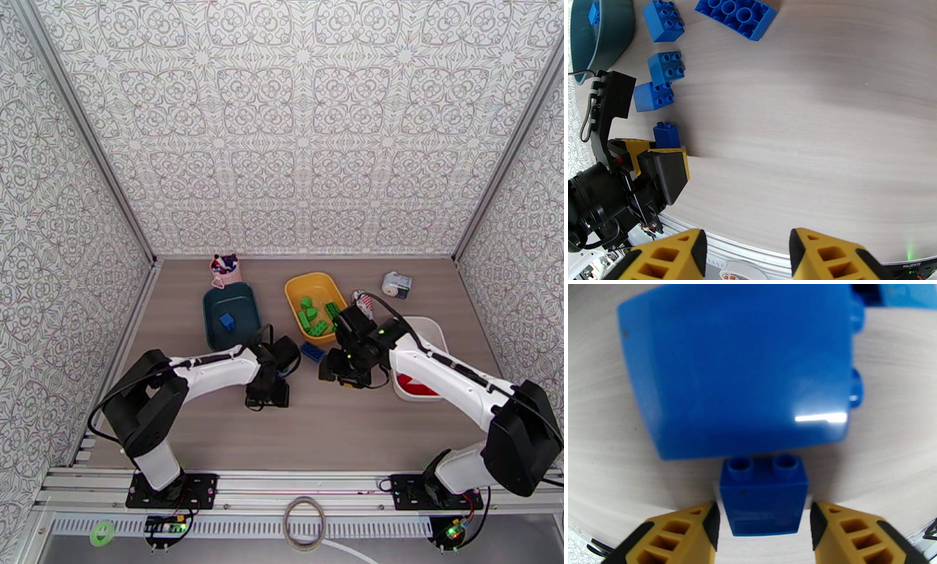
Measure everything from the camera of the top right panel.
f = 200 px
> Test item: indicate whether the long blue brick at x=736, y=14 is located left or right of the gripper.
left
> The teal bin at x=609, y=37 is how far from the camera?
about 15.5 centimeters
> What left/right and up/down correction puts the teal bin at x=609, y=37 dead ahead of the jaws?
17.3 centimeters left and 12.7 centimeters up
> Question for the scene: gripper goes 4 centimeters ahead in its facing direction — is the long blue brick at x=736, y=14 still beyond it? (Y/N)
Y
